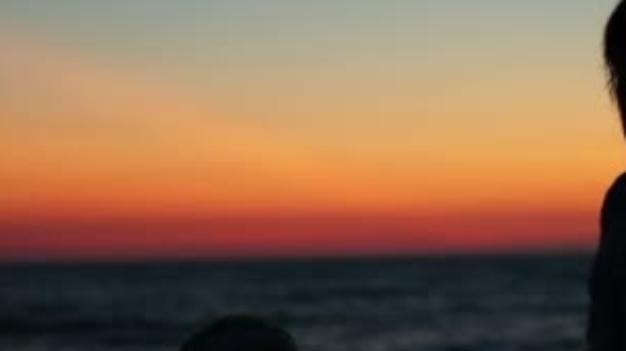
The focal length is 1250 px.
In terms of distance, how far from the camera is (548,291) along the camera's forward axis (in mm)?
59660

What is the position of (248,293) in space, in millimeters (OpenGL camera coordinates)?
(-3221, -5940, -62924)

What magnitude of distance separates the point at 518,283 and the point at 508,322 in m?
27.0

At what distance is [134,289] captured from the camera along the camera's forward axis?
65679 millimetres

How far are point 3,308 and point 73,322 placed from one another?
8.03 m

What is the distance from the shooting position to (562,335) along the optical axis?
36.4m

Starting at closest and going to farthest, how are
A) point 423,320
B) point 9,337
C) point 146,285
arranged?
point 9,337 < point 423,320 < point 146,285

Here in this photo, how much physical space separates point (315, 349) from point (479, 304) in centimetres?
2172

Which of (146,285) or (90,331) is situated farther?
(146,285)

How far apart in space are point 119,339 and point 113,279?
4472cm

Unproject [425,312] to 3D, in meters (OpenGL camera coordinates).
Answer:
(4.22, -5.15, -46.91)

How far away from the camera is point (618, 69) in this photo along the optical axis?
197 cm

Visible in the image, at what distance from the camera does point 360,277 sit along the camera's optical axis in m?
78.6

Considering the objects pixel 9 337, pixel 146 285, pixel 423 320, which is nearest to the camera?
pixel 9 337

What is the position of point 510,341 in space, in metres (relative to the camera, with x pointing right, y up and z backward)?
(5.41, -4.55, -34.19)

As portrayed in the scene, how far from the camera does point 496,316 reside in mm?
44971

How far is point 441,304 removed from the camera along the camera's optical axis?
51923mm

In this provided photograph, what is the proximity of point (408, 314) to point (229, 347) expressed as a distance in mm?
42686

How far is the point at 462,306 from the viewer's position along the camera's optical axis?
51.0 m

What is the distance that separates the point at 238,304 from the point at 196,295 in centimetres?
499

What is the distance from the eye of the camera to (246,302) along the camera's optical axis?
5772 centimetres

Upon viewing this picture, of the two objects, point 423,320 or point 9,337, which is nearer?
point 9,337
